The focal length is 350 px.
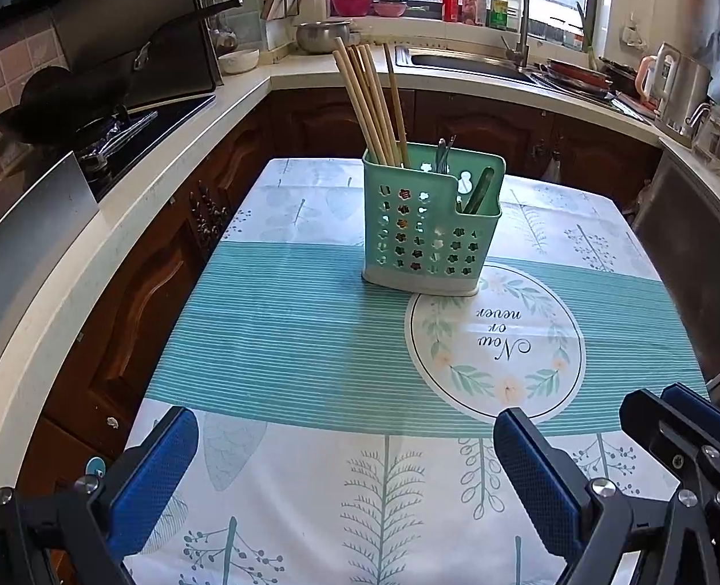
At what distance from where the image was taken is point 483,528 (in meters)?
0.223

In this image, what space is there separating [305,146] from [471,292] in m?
0.692

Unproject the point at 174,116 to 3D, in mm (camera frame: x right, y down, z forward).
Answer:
(-352, -348, 554)

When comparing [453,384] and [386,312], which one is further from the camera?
[386,312]

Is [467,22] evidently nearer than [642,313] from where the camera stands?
No

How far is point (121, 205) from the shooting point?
35.5cm

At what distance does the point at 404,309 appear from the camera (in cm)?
37.5

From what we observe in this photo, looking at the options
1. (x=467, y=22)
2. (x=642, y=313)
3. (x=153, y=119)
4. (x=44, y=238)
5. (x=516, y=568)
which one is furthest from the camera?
(x=467, y=22)

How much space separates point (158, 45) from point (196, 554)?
978 mm

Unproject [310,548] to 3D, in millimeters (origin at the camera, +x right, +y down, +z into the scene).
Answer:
(-36, 195, 215)

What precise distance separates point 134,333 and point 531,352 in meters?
0.484

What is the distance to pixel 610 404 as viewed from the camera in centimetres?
28.9

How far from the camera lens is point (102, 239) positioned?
31.1cm

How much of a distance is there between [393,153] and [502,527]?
0.351 metres

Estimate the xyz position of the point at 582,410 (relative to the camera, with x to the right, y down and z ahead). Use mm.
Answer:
(225, 114, 288)

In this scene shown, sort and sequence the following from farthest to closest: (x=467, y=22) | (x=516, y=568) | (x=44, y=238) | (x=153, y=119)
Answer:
(x=467, y=22) > (x=153, y=119) > (x=44, y=238) > (x=516, y=568)

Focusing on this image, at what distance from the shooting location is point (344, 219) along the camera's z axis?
19.04 inches

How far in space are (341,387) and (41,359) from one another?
29.1cm

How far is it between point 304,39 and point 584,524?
1.237 meters

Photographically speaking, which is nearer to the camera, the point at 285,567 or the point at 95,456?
the point at 285,567

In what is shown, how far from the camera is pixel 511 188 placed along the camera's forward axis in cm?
55.7

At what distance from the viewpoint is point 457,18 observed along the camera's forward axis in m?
1.025

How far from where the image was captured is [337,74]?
28.85 inches
